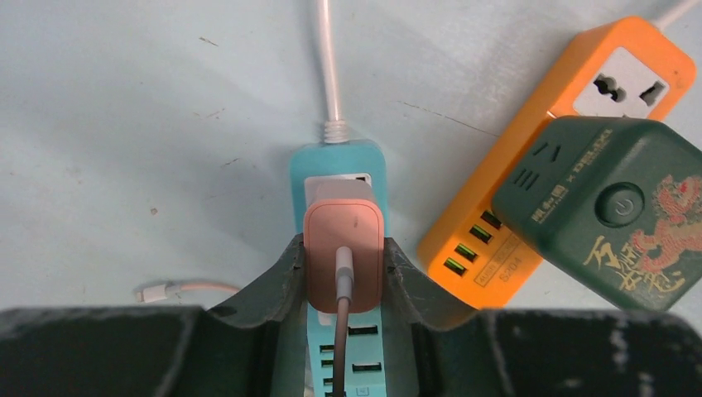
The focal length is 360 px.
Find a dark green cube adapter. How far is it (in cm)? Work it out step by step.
Location: (598, 198)
Edge pixels: (569, 273), (674, 132)
Span in the image = √((674 − 569)² + (273 − 132)²) = 176 px
Real span ≈ 5.5 cm
Distance = focal length × real span / span in the image = 360 × 5.5 / 176 = 11.2 cm
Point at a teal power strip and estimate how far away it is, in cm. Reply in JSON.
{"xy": [352, 157], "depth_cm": 17.5}
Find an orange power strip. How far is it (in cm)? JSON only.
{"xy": [478, 260], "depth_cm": 18.5}
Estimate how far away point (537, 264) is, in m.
0.186
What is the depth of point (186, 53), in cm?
19.4
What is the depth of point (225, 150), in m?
0.205
